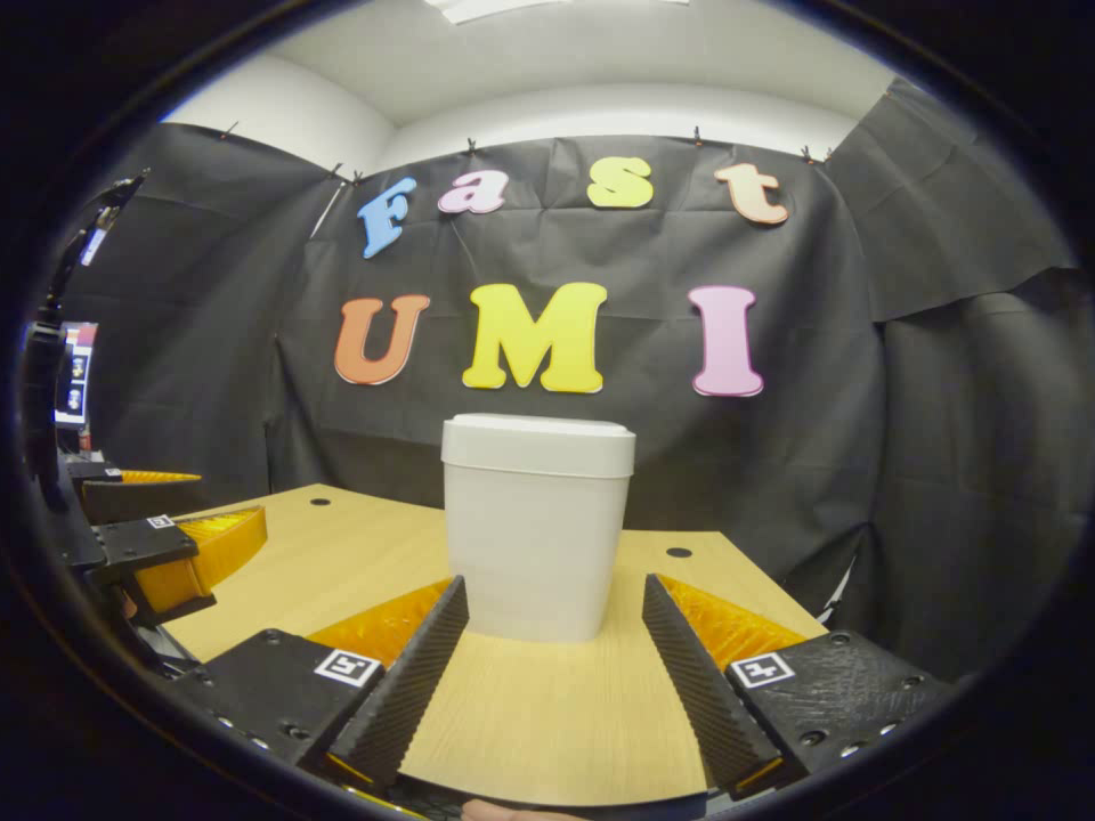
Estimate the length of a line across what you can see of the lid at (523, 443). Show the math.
Real size ≈ 19.1 cm
Endpoints: (443, 438), (633, 452)
Apparent size = sqrt((633 - 443)^2 + (452 - 438)^2) = 191 px
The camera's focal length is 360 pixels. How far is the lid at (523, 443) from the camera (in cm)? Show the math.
Distance = focal length * real size / apparent size = 360 * 19.1 / 191 = 36.0 cm
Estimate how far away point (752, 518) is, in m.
0.773
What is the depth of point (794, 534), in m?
0.734
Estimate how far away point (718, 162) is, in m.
0.765
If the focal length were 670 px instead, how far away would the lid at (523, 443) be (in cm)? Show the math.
Distance = focal length * real size / apparent size = 670 * 19.1 / 191 = 67.0 cm
